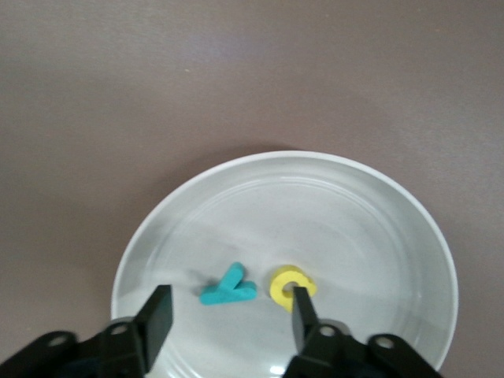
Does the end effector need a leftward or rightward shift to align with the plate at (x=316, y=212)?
right
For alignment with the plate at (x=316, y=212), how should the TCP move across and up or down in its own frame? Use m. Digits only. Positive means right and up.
[0.048, 0.044]
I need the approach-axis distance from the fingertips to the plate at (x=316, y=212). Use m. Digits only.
0.023
